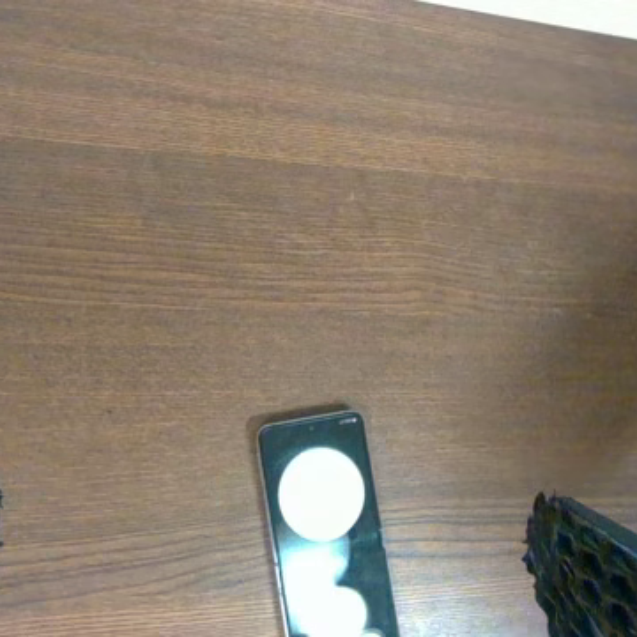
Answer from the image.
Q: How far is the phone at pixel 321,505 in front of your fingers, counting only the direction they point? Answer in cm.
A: Roughly 20.5 cm
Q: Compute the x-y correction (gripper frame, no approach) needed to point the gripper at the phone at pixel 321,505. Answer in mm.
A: 31 mm to the right and 194 mm down
